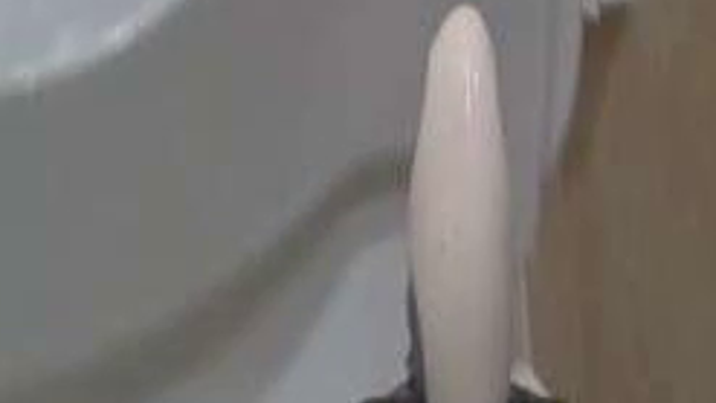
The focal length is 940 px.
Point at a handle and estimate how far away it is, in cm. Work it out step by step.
Location: (462, 265)
Endpoints: (413, 274), (514, 267)
Size in the image = √((514 − 413)² + (274 − 267)²) = 101 px
Real size ≈ 2.0 cm
Depth = focal length × real size / size in the image = 940 × 2.0 / 101 = 18.6 cm
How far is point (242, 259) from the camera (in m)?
0.253
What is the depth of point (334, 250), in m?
0.278
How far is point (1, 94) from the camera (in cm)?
22.0
